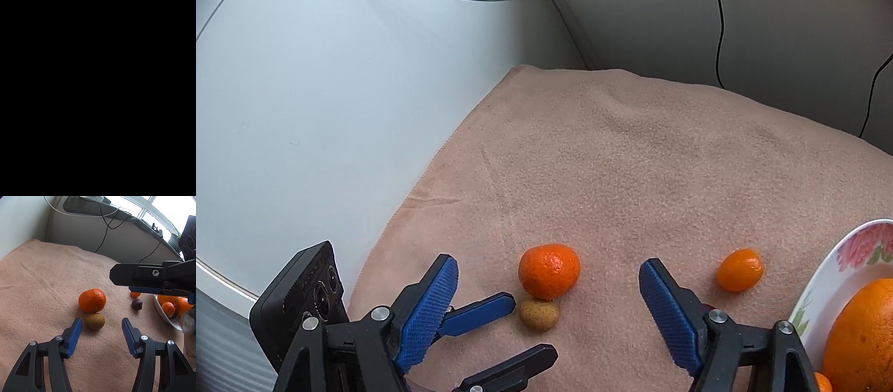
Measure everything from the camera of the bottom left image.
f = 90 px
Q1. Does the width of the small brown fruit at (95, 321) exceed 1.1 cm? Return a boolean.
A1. True

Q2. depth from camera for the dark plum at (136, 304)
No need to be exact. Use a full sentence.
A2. The distance between the lens and the dark plum at (136, 304) is 18 cm.

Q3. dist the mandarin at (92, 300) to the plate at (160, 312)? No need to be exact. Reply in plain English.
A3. Straight-line distance, the mandarin at (92, 300) to the plate at (160, 312): 16 cm.

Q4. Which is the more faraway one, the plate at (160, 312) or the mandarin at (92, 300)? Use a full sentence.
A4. Seen from the camera, of the plate at (160, 312) and the mandarin at (92, 300) the further one is the plate.

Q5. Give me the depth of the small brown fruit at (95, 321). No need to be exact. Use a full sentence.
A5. In camera coordinates, the small brown fruit at (95, 321) has a depth of 12 cm.

